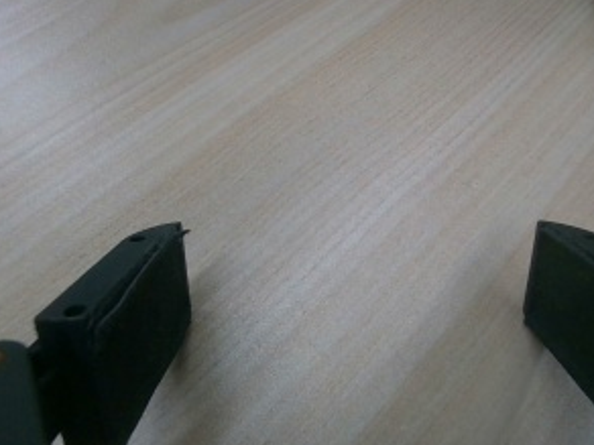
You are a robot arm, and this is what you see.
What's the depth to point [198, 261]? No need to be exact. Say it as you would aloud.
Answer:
One hundred twelve millimetres
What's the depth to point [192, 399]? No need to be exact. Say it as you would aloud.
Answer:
Ninety-seven millimetres
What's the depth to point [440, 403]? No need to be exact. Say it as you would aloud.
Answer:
Ninety-four millimetres
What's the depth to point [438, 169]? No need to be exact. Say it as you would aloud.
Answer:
One hundred twenty-two millimetres
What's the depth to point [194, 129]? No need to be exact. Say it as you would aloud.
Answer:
One hundred thirty-two millimetres
